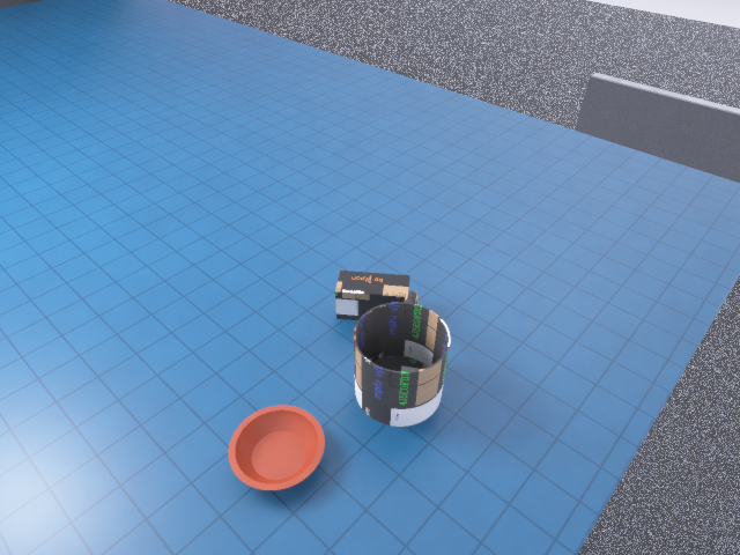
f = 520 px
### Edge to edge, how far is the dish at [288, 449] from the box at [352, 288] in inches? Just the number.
4.4

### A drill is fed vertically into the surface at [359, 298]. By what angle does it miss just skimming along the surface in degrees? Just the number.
2

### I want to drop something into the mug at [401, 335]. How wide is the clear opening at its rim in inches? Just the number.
2.7

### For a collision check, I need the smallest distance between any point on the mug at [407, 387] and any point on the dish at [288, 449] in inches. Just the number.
1.5

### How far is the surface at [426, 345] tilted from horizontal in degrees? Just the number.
90

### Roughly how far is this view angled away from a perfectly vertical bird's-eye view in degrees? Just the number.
49

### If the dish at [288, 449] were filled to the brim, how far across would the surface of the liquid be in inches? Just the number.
2.3

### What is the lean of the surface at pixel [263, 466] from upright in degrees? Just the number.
89

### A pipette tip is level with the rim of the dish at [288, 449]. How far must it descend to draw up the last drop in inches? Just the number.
0.5

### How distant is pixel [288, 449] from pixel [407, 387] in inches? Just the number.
3.9

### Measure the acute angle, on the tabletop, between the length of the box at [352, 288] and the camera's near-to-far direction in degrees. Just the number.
84

